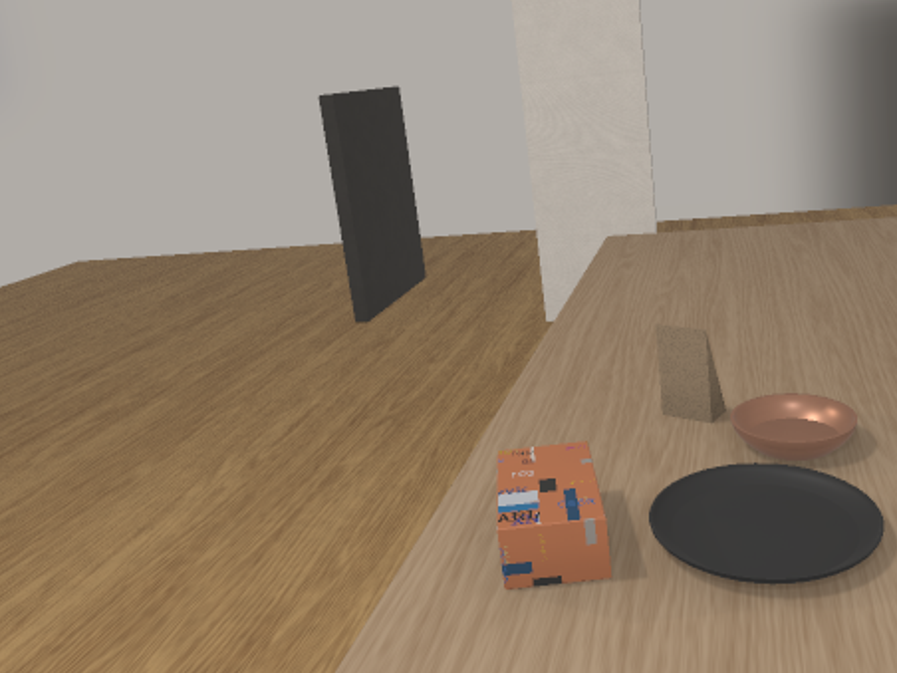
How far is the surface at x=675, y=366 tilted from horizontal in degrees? approximately 90 deg
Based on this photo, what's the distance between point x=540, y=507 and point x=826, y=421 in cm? approximately 28 centimeters
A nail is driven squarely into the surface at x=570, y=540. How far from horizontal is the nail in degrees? approximately 0 deg
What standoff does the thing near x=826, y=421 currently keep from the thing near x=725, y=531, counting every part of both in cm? approximately 2 centimeters
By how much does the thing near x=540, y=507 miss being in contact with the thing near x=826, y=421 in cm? approximately 12 centimeters
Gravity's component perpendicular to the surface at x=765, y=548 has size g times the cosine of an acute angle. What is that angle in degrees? approximately 0 deg
